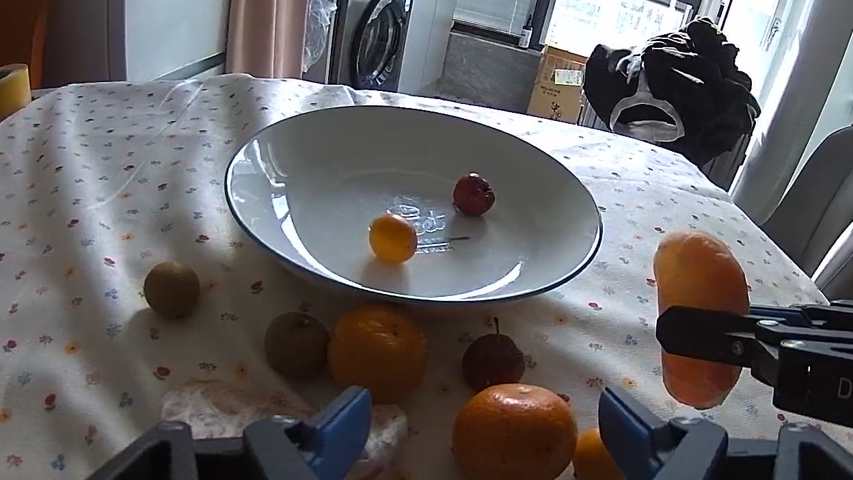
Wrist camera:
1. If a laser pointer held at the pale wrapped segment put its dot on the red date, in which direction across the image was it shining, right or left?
right
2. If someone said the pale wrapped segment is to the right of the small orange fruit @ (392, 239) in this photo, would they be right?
no
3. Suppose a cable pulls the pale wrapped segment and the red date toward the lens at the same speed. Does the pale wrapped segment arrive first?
yes
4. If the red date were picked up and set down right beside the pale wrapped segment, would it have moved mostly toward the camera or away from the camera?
toward the camera
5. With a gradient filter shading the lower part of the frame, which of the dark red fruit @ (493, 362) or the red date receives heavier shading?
the dark red fruit
